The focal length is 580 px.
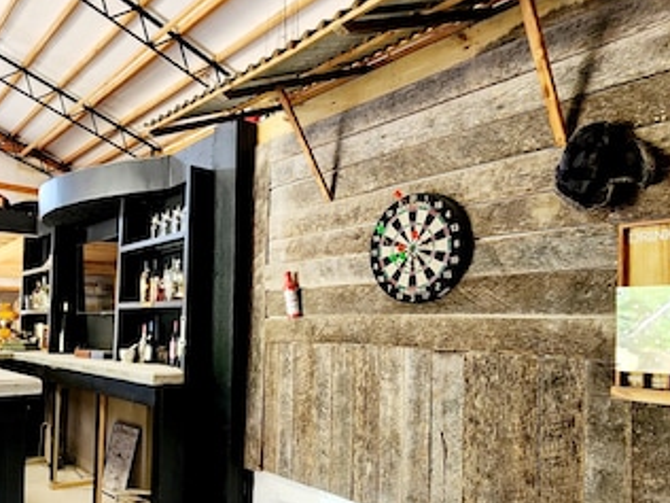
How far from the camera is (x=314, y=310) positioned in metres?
2.79

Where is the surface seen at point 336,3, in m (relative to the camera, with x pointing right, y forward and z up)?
(-0.09, 6.00, 2.34)

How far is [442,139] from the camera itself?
241cm

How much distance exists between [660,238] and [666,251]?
0.04 meters

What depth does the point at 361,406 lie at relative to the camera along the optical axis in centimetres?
249

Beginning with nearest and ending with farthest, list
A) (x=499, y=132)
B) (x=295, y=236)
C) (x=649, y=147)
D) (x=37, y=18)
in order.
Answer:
(x=649, y=147) → (x=499, y=132) → (x=295, y=236) → (x=37, y=18)

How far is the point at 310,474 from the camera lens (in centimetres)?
266

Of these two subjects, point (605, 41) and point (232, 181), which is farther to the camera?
point (232, 181)

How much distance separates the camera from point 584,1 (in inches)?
83.0

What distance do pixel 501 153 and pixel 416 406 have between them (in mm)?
966

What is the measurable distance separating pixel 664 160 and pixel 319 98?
1.55m

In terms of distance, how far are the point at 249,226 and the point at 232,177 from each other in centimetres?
29

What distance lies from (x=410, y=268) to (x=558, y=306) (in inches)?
22.0

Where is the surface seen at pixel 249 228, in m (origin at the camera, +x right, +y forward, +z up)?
(-0.51, 3.23, 0.12)

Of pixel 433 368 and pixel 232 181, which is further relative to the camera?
pixel 232 181

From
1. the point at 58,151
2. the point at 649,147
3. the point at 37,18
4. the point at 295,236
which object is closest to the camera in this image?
the point at 649,147

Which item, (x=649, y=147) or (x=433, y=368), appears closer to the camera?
(x=649, y=147)

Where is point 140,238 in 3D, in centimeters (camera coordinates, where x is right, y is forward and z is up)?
(-152, 429, 9)

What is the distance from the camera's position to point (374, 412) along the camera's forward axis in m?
2.44

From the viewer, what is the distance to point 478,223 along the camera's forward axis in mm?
2235

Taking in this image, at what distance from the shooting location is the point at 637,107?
194cm

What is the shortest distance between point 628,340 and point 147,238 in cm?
324

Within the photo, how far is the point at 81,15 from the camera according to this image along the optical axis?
23.3ft
